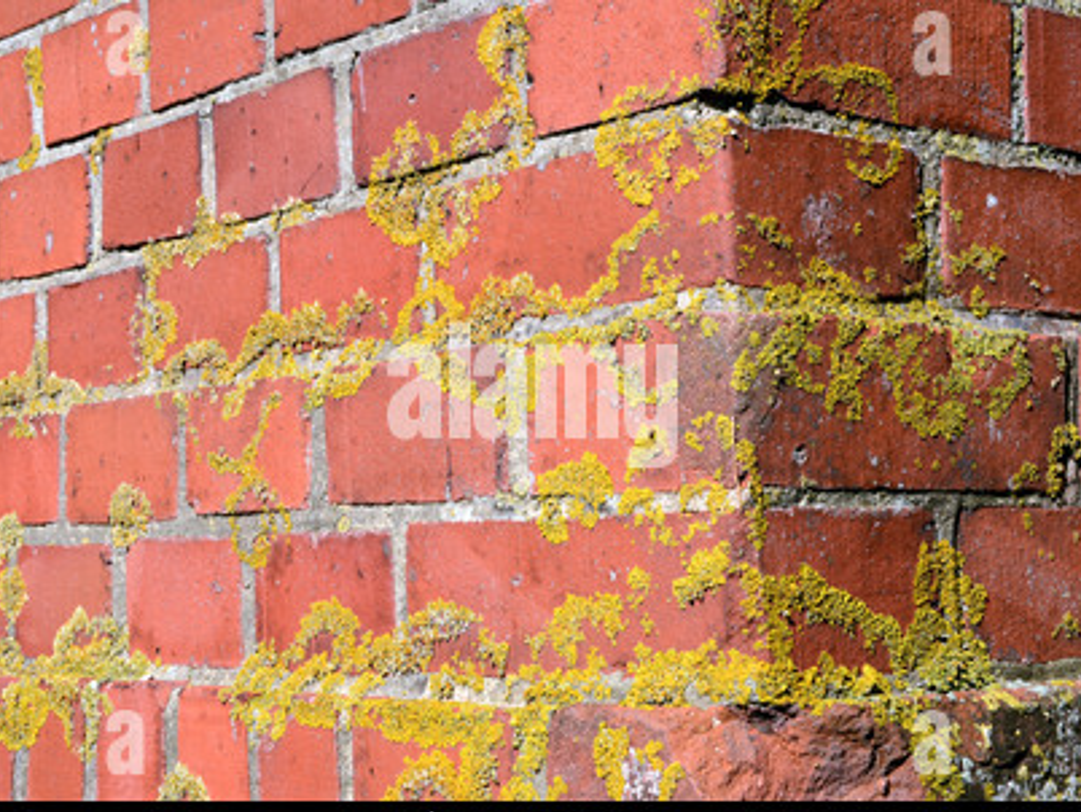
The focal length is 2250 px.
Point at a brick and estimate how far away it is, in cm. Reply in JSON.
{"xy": [877, 423], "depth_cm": 90.0}
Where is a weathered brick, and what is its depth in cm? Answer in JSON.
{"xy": [1023, 237], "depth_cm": 95.3}
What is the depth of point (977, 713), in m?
0.897
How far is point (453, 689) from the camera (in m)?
0.946
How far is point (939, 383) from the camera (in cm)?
91.8
